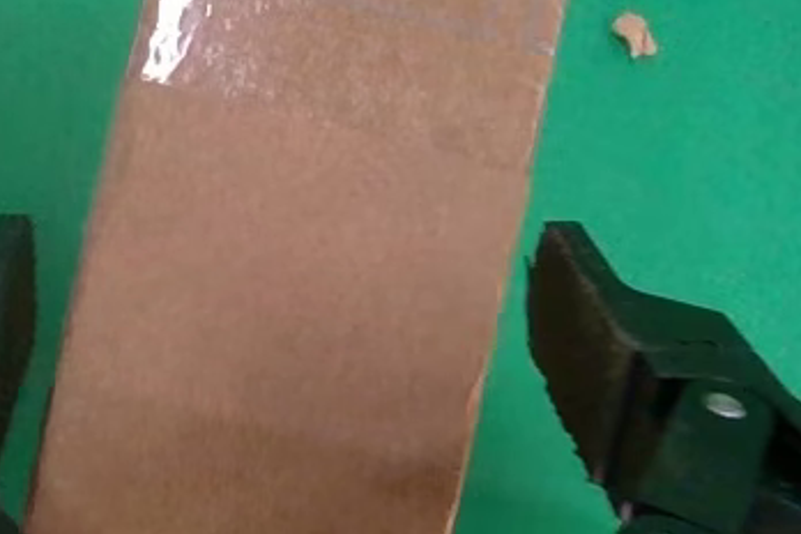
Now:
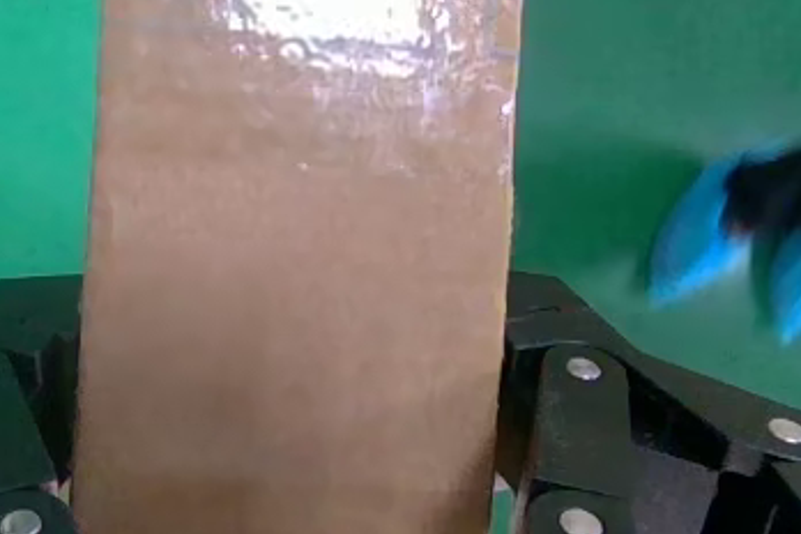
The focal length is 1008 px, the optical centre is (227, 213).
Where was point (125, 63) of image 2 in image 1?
moved
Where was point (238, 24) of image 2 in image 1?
moved
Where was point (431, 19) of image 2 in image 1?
moved
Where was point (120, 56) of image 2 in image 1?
moved
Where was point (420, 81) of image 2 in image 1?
moved
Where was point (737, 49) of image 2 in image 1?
out of view
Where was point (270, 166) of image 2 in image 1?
moved
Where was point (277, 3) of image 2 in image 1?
moved
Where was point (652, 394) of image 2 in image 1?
on the gripper
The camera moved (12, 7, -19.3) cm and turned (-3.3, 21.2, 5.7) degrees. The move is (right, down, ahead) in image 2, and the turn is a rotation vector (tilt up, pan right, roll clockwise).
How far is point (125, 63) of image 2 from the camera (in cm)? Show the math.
Match in image 1: it moved, so can't triangulate
Depth ≈ 11.6 cm
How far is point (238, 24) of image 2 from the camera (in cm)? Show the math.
Match in image 1: it moved, so can't triangulate
Depth ≈ 11.7 cm
